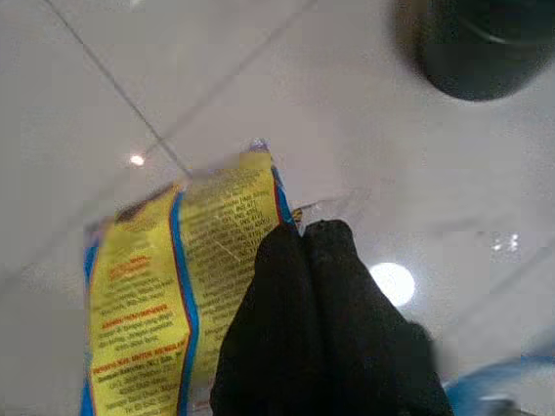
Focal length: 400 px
Estimate the true distance between the bin at pixel (500,36) and the spot at (231,140). No need to be exact. Write numbers in words.

sixteen inches

Farther one, the bin at pixel (500,36) or the spot at (231,140)?

the spot at (231,140)

Which is nearest the camera out of the spot at (273,261) and the spot at (456,350)?

the spot at (273,261)

distance from camera to the spot at (138,306)? No need to be exact. Write numbers in words.

five inches

Identify the one closer to the camera: the spot at (89,59) or the spot at (334,260).

the spot at (334,260)

Give me the range from the camera to the spot at (327,294). No need to be exact. Write numbers in words.

three inches

